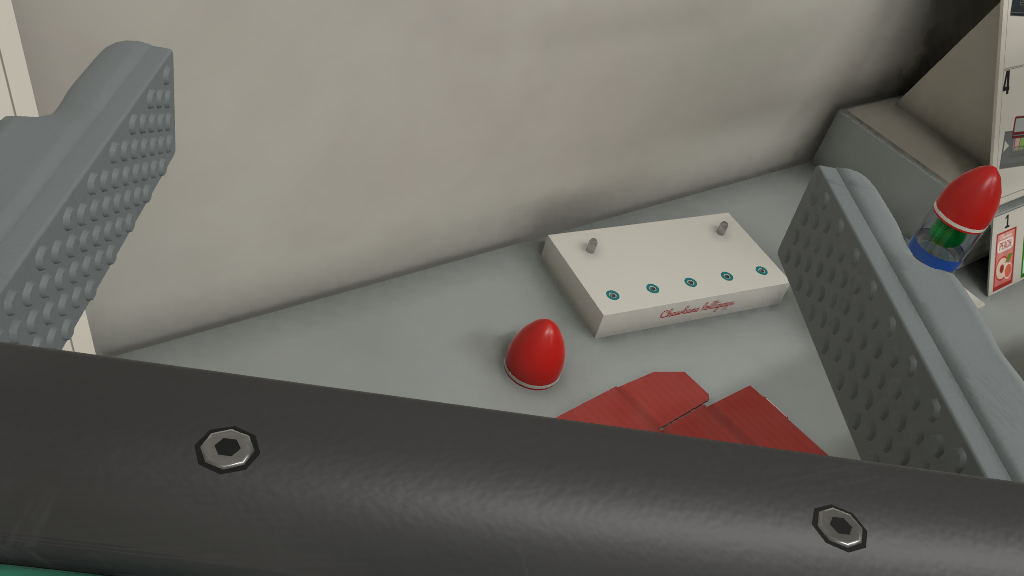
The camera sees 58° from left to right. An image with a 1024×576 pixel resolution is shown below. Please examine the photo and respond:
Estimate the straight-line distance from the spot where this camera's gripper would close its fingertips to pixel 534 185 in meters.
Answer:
0.664

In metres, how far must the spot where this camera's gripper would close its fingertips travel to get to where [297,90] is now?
0.474

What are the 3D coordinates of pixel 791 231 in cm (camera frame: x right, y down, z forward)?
(5.1, -1.0, 16.9)

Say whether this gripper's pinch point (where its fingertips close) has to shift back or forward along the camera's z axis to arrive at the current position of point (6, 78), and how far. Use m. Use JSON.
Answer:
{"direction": "forward", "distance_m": 0.233}

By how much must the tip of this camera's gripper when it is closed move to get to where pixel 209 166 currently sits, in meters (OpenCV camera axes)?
(-0.195, -0.056, 0.440)

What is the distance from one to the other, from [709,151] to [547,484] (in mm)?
924

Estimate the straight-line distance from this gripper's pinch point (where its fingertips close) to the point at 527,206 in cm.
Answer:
67.7

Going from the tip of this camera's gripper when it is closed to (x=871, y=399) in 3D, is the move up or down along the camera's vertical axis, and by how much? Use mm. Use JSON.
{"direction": "down", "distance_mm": 39}

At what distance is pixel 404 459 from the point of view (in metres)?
0.074

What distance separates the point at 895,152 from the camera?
100.8 cm

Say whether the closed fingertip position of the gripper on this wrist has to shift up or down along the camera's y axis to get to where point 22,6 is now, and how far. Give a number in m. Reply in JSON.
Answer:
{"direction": "up", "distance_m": 0.120}

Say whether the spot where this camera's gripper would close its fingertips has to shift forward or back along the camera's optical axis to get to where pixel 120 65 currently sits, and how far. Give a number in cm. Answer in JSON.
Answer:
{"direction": "back", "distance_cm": 2.3}

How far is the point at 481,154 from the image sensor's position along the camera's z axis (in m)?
0.754

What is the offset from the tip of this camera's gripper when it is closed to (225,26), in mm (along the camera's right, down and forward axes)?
(-166, -131, 381)

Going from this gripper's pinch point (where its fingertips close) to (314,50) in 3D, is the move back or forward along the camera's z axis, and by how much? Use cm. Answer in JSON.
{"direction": "forward", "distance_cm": 42.8}

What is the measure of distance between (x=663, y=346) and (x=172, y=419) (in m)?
0.742

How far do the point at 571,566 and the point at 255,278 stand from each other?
0.658 metres

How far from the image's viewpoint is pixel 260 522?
0.067 m

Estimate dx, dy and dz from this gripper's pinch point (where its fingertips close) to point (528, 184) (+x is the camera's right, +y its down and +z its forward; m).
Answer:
(0.017, -0.069, 0.654)

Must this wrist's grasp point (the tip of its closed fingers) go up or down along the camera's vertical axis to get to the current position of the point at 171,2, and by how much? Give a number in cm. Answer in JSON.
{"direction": "up", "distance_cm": 13.6}
